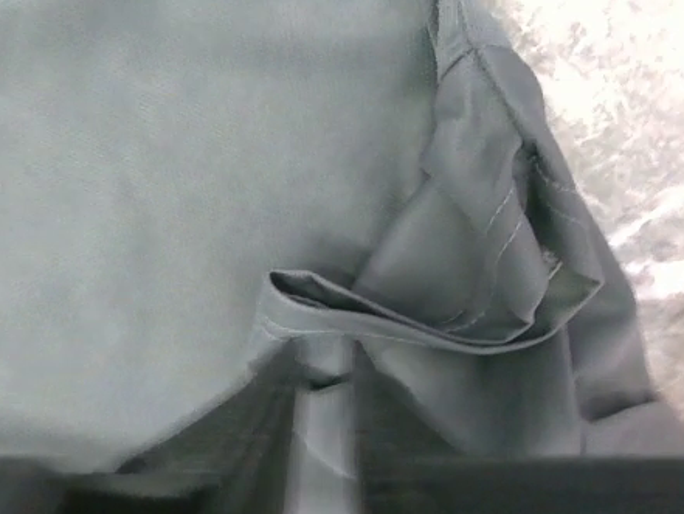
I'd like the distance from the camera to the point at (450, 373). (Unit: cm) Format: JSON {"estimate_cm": 19.7}
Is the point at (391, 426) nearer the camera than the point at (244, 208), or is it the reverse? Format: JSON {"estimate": "point at (391, 426)"}
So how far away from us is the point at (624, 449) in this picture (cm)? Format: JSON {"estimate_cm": 18.2}
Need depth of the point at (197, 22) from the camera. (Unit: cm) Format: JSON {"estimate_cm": 16.9}
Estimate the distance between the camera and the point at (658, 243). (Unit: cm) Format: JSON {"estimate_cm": 20.5}
